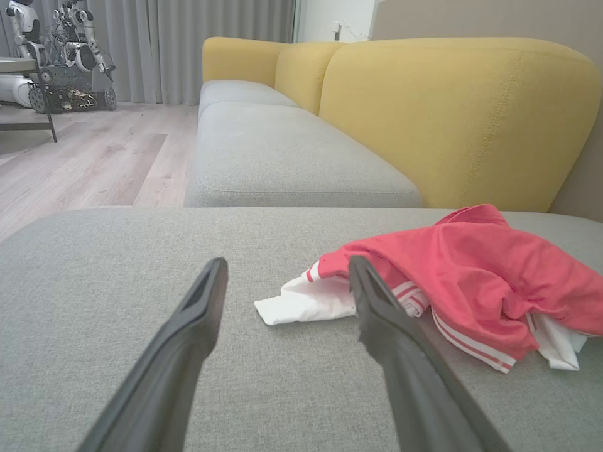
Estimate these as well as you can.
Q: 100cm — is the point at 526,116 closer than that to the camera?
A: yep
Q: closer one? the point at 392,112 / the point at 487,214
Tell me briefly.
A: The point at 487,214 is closer to the camera.
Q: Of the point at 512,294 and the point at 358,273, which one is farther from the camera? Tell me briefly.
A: The point at 512,294 lies farther out.
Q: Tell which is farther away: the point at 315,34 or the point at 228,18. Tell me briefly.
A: The point at 228,18 is further away.
